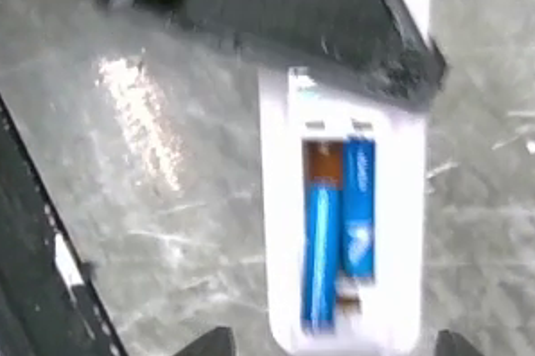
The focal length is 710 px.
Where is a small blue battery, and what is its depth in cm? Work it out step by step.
Pixel: (361, 150)
Edges: (359, 141), (359, 277)
Apparent size = 277 − 141 = 136 px
Actual size ≈ 4.1 cm
Depth = focal length × actual size / apparent size = 710 × 4.1 / 136 = 21.4 cm
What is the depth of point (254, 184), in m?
0.390
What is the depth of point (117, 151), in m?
0.387
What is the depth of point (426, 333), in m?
0.402
